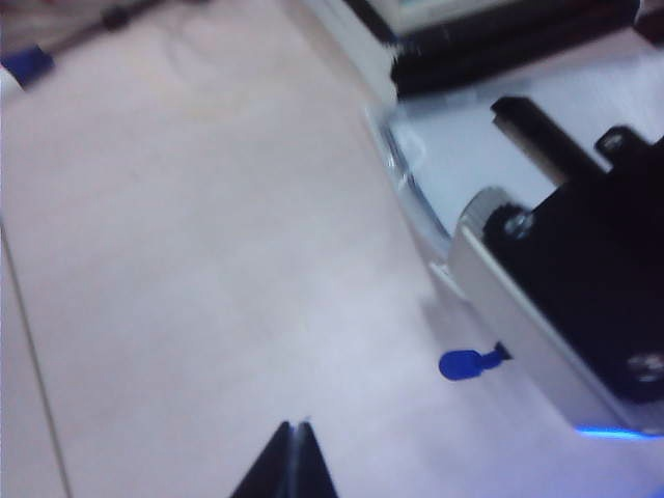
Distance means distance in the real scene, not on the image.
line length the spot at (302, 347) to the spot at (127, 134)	24 cm.
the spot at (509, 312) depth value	13 cm.
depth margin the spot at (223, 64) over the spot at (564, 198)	30 cm.
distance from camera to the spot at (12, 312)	31 cm.
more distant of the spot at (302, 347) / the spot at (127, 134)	The spot at (127, 134).
